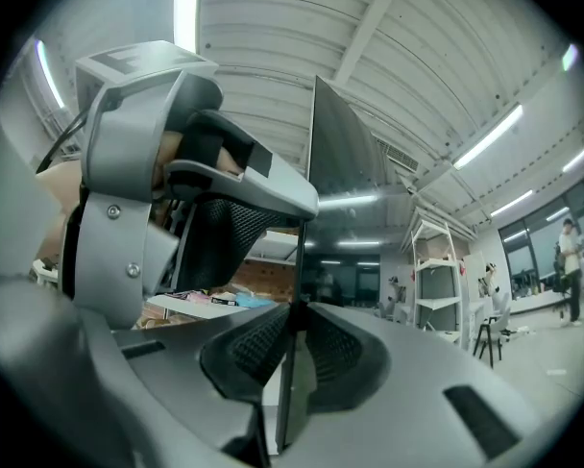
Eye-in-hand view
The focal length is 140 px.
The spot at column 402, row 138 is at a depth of 135 centimeters.
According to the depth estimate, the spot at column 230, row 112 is 135 centimeters from the camera.
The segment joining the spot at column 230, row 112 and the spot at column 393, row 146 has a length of 195 centimeters.
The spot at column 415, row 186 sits 190 centimeters from the camera.
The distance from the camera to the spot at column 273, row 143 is 173 centimeters.
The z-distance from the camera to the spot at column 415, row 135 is 124 centimeters.
